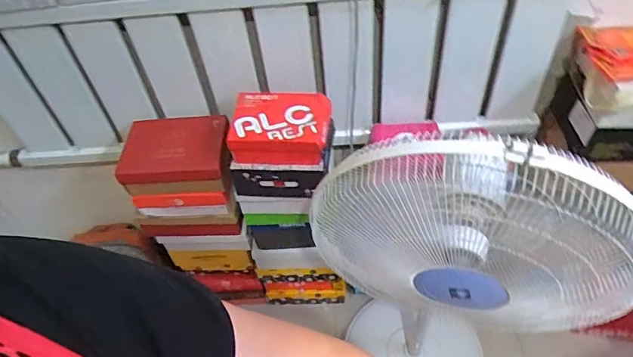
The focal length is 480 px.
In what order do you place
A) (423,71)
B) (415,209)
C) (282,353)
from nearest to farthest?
(282,353), (415,209), (423,71)

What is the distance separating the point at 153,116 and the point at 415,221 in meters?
0.815

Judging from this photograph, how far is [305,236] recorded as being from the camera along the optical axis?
52.73 inches

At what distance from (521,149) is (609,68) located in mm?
652

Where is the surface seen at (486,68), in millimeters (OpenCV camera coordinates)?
(417, -270, 1172)

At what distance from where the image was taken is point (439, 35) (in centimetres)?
109.9

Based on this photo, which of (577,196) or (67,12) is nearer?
(577,196)

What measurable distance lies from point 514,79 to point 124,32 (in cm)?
94.3

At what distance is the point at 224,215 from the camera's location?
1.235 m

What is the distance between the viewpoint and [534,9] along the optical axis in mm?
1052

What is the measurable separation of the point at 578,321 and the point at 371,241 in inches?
14.52

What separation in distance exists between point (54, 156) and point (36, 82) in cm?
27.6

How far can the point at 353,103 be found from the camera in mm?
1227

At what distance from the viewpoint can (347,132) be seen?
1.277 m

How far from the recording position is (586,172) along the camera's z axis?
546 millimetres

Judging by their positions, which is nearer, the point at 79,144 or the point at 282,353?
the point at 282,353

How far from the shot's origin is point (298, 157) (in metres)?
1.027

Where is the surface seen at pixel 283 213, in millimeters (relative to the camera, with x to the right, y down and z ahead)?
(-84, 90, 1223)

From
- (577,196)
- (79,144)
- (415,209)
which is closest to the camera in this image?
(577,196)

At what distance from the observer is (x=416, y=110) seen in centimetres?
126.0

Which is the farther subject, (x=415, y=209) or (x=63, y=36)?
(x=63, y=36)

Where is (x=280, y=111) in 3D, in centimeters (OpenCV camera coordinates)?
(-8.6, -16.0, 114.1)

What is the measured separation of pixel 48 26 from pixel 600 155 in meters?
1.316
